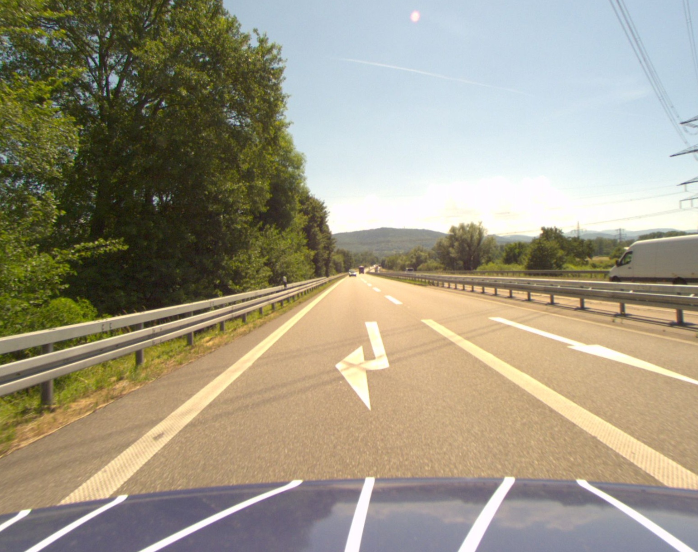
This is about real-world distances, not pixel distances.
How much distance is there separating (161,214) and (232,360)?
12745 millimetres

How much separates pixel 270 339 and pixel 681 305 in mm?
9331

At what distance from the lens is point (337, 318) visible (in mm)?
14013

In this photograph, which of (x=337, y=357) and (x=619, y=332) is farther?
(x=619, y=332)

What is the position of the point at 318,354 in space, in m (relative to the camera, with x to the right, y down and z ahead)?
(-0.59, 1.54, 8.12)

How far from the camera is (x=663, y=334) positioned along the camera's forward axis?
28.6ft

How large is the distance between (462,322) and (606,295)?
15.4 ft

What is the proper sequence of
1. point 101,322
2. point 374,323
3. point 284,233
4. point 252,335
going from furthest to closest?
point 284,233 > point 374,323 > point 252,335 > point 101,322

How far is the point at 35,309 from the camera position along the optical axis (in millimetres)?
8062

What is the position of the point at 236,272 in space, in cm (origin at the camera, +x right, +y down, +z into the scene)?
(-557, -16, 2073)

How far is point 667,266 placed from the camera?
17766mm

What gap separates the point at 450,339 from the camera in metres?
9.14

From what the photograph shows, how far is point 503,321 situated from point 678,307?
4178mm

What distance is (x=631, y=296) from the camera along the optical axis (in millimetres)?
11088

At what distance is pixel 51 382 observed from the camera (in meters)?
4.99

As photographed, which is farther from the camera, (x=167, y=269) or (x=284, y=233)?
(x=284, y=233)

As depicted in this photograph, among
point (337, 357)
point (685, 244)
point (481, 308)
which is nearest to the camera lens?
point (337, 357)

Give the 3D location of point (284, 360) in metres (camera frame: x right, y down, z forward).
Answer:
(-1.21, 1.58, 7.80)

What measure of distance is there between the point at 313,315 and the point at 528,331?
7704 millimetres

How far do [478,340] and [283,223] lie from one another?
1046 inches

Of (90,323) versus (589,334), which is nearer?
(90,323)

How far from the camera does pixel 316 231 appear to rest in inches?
2377

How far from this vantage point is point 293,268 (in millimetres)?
32688
